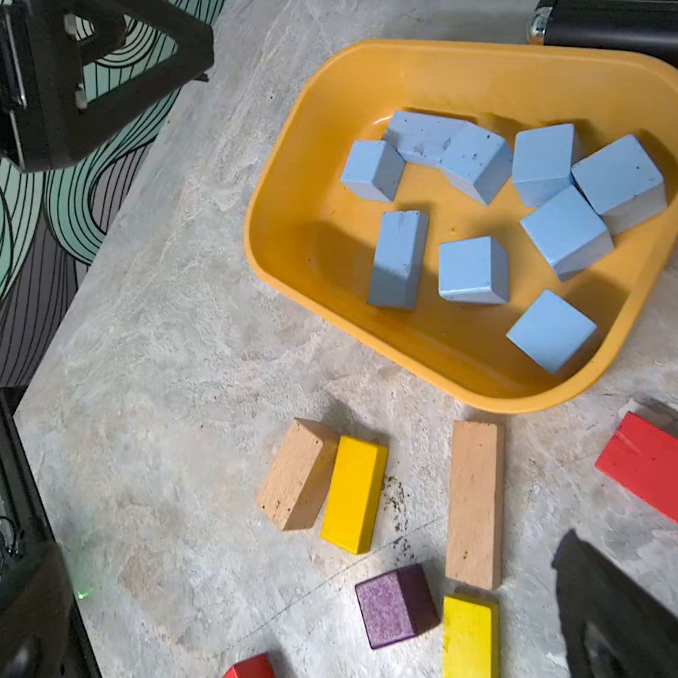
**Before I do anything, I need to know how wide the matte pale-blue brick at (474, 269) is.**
0.038 m

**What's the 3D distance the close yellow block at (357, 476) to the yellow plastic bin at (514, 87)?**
0.230 m

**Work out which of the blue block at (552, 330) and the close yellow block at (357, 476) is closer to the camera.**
The blue block

